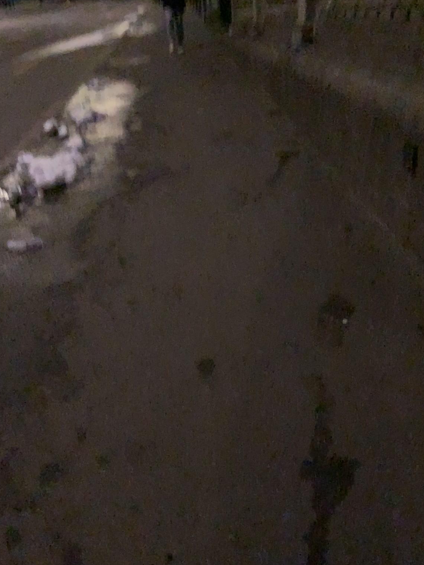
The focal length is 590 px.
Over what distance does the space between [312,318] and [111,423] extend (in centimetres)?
91

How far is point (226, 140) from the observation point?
14.8 ft

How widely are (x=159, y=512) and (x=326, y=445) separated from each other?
1.69ft

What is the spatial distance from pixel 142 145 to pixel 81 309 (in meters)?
2.30

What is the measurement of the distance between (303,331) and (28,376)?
105cm

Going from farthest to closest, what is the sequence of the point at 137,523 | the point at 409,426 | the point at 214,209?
the point at 214,209 → the point at 409,426 → the point at 137,523

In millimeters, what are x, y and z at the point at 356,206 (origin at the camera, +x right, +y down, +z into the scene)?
(797, -418, 3219)

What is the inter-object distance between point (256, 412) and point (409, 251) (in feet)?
3.96

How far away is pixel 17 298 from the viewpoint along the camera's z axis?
9.01 feet

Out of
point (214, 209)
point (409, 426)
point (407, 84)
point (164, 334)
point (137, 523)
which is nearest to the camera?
point (137, 523)

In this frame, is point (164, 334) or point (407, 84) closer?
point (164, 334)

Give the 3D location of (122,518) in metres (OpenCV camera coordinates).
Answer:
(-0.24, 0.63, 1.60)

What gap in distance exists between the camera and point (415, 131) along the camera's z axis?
245 cm

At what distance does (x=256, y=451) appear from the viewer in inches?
69.1

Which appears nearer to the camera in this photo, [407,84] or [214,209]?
[407,84]

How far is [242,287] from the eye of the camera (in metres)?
2.64

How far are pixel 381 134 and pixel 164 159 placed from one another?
184 cm

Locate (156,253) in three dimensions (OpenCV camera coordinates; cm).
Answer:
(-27, -14, 290)

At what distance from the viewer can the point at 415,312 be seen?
7.77 ft

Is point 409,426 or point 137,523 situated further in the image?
point 409,426

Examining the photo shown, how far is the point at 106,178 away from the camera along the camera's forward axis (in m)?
3.94

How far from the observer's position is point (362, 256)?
278 centimetres

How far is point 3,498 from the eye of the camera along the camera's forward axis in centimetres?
169
